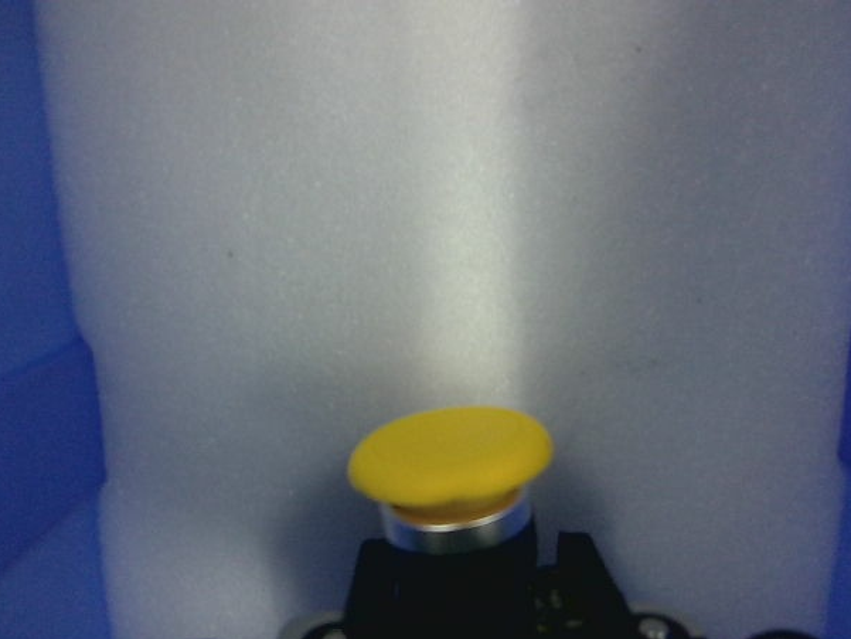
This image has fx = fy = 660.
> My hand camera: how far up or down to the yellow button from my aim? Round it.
up: 4 cm
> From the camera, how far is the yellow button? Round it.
approx. 13 cm
